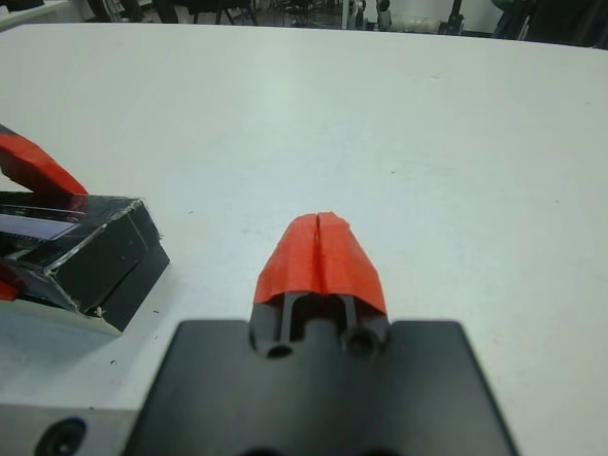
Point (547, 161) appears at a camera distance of 9.3 inches.
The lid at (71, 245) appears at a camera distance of 4.7 inches.
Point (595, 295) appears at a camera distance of 5.8 inches.
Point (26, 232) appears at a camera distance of 5.1 inches.
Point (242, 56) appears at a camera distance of 18.1 inches.
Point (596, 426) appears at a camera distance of 4.2 inches.
